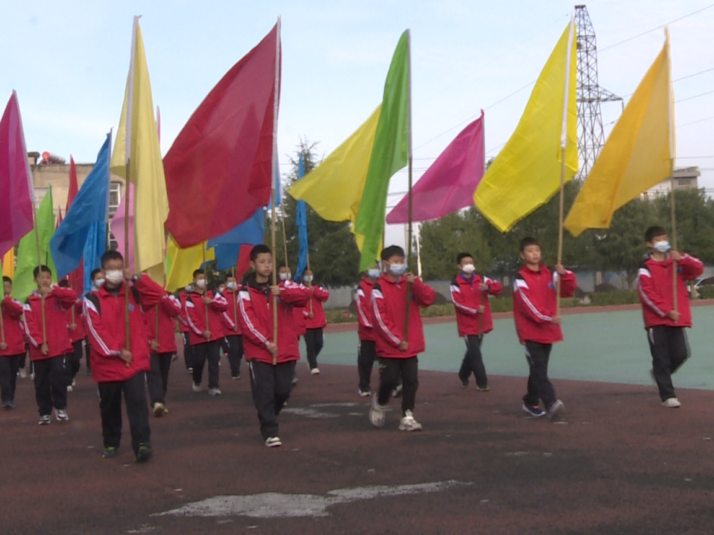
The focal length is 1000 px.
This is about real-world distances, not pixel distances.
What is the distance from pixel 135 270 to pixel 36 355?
165 inches

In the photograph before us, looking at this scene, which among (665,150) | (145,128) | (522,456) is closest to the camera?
(522,456)

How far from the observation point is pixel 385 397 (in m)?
9.60

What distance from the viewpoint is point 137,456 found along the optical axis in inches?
322

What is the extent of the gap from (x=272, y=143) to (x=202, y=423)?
3503mm

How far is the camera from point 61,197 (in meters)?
66.1

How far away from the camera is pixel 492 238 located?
51633 millimetres

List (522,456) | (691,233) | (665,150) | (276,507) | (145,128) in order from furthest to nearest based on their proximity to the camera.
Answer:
(691,233)
(665,150)
(145,128)
(522,456)
(276,507)

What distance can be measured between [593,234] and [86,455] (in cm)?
4902

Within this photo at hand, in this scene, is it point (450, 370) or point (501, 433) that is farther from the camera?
point (450, 370)

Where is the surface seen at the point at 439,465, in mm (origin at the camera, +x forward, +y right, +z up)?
(7366, 603, -1456)

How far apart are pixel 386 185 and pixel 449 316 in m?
32.9

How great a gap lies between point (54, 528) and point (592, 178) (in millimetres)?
6800

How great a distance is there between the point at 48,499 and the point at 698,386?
26.0 ft

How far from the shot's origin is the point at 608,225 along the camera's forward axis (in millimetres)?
10638

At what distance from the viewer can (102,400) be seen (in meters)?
8.53

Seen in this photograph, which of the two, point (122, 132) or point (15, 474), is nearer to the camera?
point (15, 474)

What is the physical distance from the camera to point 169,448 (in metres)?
8.99

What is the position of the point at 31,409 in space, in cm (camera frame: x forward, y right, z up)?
(1389, -458, -200)

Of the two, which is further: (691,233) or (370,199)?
(691,233)

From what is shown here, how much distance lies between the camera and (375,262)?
9710 mm

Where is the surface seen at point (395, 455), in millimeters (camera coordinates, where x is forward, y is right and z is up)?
(7937, 307, -1493)

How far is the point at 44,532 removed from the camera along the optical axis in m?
5.84
